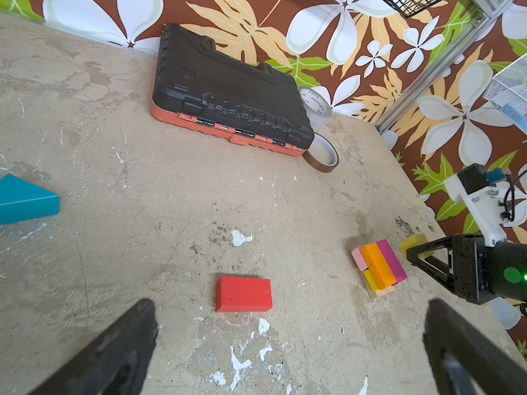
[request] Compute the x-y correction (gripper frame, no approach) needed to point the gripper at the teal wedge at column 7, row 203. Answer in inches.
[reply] 8.8 inches to the left, 1.5 inches down
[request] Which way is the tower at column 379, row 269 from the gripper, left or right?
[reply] right
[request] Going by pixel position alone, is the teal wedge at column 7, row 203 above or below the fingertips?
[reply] above
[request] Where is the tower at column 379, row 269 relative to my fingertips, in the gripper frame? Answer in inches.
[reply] 5.2 inches to the right, 8.6 inches down, 8.8 inches forward
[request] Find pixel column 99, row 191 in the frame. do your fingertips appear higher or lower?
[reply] lower
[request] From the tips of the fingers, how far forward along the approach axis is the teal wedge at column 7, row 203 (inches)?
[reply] around 4.8 inches
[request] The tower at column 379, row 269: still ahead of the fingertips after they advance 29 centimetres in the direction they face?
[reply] no
